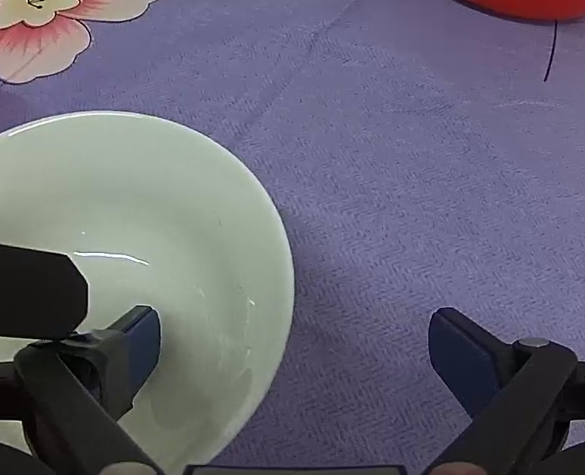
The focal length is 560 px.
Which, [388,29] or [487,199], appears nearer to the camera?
[487,199]

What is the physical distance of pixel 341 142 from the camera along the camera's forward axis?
0.725ft

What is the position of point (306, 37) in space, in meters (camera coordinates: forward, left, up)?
(0.263, -0.007, 0.097)

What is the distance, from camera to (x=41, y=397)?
0.246 feet

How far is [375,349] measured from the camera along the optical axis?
170 mm

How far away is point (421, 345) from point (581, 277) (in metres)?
0.07

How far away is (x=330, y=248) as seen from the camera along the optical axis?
0.19m

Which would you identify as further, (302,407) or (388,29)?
(388,29)

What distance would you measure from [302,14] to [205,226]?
16.9 centimetres

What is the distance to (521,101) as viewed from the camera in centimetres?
24.1

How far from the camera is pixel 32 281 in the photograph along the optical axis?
10.3 centimetres

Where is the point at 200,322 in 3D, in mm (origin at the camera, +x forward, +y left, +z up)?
(159, 26, -25)

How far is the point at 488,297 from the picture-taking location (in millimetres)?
181

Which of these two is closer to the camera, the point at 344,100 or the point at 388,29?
the point at 344,100

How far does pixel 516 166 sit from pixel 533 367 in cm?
14.7

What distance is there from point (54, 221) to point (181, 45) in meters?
0.13

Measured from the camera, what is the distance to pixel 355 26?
0.27 metres
